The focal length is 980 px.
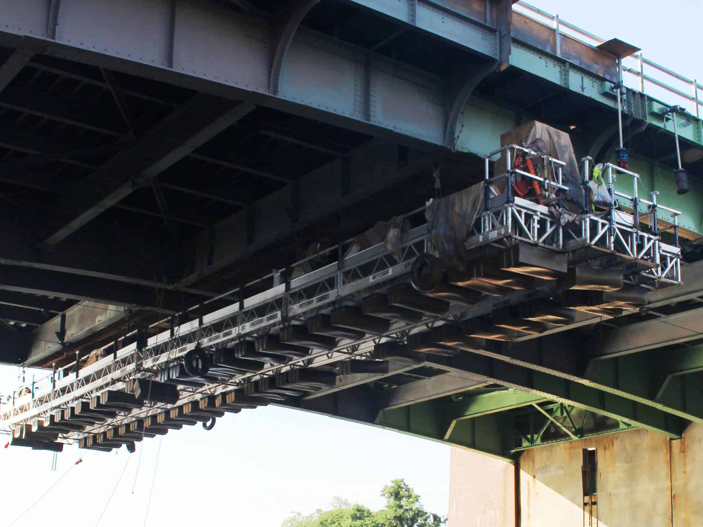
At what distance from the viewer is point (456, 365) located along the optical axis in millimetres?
26035

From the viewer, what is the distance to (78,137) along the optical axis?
19.4 m

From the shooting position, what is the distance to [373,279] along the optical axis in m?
18.8

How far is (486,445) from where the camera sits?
119 ft

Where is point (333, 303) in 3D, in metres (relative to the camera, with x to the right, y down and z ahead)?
(-0.38, 0.82, 20.16)

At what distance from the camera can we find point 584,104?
61.3 feet

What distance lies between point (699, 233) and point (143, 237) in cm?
1256

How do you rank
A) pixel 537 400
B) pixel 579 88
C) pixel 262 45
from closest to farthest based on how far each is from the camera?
pixel 262 45, pixel 579 88, pixel 537 400

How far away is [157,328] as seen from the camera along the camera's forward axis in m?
29.3

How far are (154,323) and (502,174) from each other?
14.4m

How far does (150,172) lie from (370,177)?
4082mm

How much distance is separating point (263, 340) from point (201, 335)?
2472mm

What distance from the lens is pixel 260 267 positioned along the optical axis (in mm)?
22899

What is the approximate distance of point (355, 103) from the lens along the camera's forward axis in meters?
16.0

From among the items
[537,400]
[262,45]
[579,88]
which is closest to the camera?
[262,45]

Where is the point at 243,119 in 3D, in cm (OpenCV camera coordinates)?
(-201, -270, 1833)

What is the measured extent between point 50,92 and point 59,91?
0.17m

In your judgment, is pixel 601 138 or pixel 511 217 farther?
pixel 601 138

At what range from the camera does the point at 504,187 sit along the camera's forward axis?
16.2 metres

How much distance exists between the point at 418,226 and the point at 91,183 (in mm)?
6709

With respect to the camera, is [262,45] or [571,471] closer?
[262,45]

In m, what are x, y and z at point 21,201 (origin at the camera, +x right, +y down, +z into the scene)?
(-7.10, -1.34, 21.17)

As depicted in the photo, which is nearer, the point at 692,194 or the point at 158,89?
the point at 158,89
